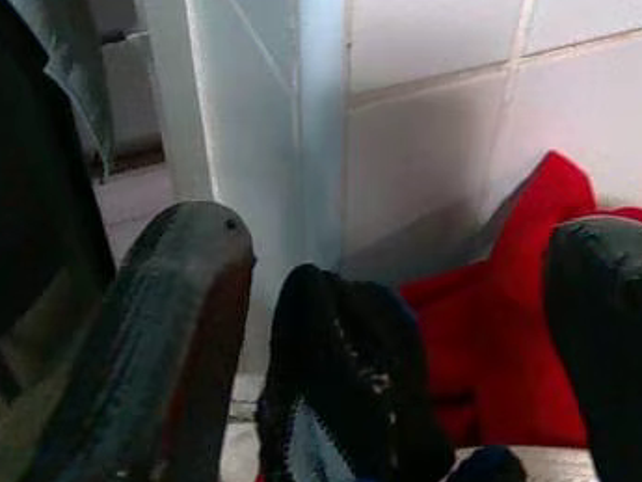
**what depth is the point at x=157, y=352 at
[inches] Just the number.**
3

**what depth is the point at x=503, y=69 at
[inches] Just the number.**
9

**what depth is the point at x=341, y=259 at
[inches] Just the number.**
11

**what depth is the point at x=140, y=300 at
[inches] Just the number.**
3

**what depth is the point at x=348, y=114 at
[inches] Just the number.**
9

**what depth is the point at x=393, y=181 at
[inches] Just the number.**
10

